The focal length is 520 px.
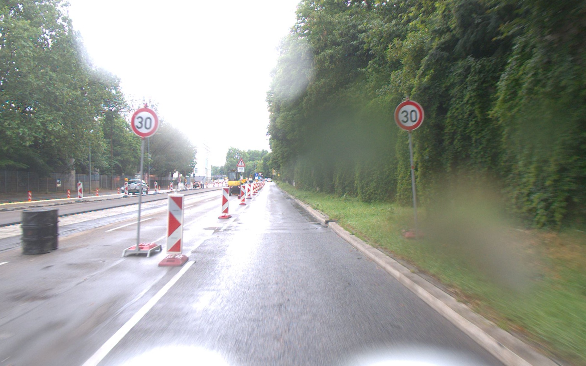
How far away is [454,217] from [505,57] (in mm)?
4190

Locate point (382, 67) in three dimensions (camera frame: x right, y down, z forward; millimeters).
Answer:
(5186, -6388, 30157)

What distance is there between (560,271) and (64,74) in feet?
168

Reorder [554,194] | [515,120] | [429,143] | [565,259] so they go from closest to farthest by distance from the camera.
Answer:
[565,259], [554,194], [515,120], [429,143]

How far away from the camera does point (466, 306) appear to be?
5.73m

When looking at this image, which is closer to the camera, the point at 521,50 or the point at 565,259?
the point at 565,259

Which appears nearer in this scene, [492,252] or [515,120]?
[492,252]

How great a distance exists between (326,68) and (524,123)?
2605 centimetres

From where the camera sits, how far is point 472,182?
14.3m

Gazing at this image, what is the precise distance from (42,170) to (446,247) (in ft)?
197

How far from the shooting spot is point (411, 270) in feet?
26.7

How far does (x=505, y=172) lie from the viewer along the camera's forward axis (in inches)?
536

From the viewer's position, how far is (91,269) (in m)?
9.32

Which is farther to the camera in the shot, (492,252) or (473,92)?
(473,92)

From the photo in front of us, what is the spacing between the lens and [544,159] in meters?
10.0

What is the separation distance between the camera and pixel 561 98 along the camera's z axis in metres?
10.0

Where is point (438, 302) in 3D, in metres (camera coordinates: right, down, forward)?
(1.76, 1.38, 6.33)

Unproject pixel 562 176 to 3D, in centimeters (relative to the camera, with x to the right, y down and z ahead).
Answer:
(510, -13, 987)

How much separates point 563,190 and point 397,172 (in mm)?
15920

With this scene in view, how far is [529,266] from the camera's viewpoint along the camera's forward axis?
291 inches

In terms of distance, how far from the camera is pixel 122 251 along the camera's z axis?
11.6 metres

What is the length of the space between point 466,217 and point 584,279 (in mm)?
8684

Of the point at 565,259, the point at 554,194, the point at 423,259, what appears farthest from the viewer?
the point at 554,194
